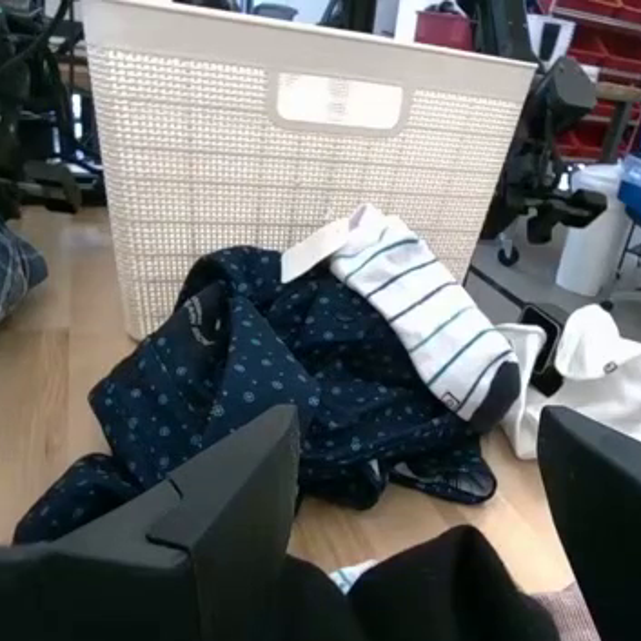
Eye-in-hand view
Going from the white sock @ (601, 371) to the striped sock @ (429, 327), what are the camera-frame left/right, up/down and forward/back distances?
128 mm to the left / 31 mm up / 47 mm back.
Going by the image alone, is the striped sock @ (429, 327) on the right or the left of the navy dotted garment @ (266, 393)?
Right.
